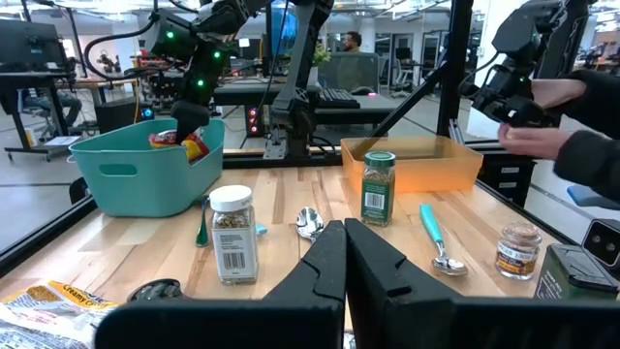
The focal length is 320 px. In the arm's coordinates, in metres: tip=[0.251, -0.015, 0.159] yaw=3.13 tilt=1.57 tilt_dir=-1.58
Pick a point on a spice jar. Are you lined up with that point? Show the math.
Spice jar: pixel (233, 229)
Spot straight below the gripper: below the picture
Gap right in the picture ≈ -0.096 m
Gap up in the picture ≈ 0.198 m
Picture right, in the arm's axes = (cos(yaw), sin(yaw)) = (cos(3.13), sin(3.13)) = (-1.000, 0.012)
Picture up, in the arm's axes = (-sin(yaw), cos(yaw)) = (-0.012, -1.000)
Move = gap right × picture right + gap up × picture up = -0.096 × (-1.000, 0.012) + 0.198 × (-0.012, -1.000) = (0.094, -0.199) m
Target = tip + move = (0.251, -0.015) + (0.094, -0.199) = (0.345, -0.214) m
Distance to move = √(0.094² + (-0.199)²) = 0.220 m
Lined up (within 0.02 m)? 0.220 ≥ 0.02, so no
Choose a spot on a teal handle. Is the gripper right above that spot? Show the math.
Teal handle: pixel (427, 214)
Spot straight below the gripper: below the picture
Gap right in the picture ≈ 0.163 m
Gap up in the picture ≈ 0.338 m
Picture right, in the arm's axes = (cos(yaw), sin(yaw)) = (cos(3.13), sin(3.13)) = (-1.000, 0.012)
Picture up, in the arm's axes = (-sin(yaw), cos(yaw)) = (-0.012, -1.000)
Move = gap right × picture right + gap up × picture up = 0.163 × (-1.000, 0.012) + 0.338 × (-0.012, -1.000) = (-0.167, -0.336) m
Target = tip + move = (0.251, -0.015) + (-0.167, -0.336) = (0.084, -0.351) m
Distance to move = √((-0.167)² + (-0.336)²) = 0.375 m
Lined up (within 0.02 m)? 0.375 ≥ 0.02, so no
